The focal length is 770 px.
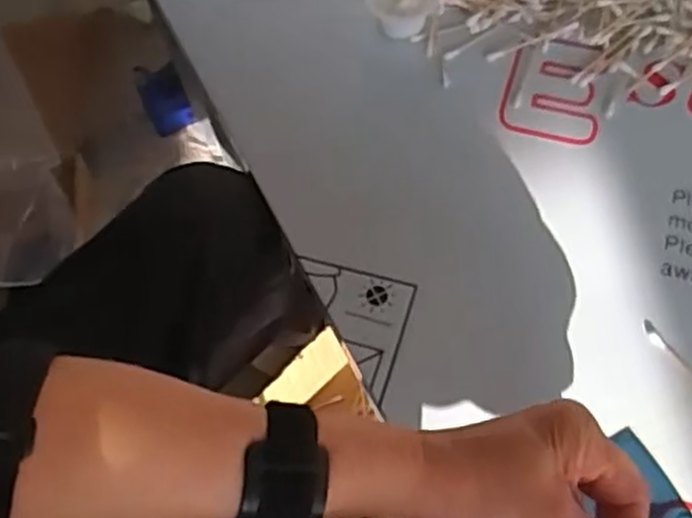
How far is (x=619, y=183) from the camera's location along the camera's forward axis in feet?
1.705

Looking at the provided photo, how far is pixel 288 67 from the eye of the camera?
60.4 cm

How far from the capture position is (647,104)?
0.552 meters

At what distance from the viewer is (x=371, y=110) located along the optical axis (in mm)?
578

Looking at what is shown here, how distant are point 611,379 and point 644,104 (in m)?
0.210

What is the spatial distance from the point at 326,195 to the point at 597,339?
0.216 m

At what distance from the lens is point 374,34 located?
58.8cm

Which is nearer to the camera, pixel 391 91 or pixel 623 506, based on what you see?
pixel 623 506

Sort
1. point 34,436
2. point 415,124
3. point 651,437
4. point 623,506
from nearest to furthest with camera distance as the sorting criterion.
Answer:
point 34,436 → point 623,506 → point 651,437 → point 415,124

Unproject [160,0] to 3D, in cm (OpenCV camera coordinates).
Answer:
(-15.5, -21.6, 64.6)

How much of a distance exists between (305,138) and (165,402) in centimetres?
31.5

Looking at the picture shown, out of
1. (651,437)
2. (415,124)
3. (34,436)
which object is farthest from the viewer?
(415,124)

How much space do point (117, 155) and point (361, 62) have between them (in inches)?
24.39

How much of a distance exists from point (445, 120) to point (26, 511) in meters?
0.384

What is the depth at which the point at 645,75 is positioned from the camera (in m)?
0.556

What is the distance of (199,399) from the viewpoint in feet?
1.050

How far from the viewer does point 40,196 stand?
3.353 feet

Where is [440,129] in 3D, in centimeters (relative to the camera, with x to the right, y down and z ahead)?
(6.9, -9.4, 55.6)

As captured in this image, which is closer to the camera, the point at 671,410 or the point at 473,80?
the point at 671,410

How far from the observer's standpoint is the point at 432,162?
21.67 inches

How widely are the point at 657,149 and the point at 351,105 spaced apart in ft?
0.727

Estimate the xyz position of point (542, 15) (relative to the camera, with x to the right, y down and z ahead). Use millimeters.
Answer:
(151, -187, 589)

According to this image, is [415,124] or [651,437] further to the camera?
[415,124]
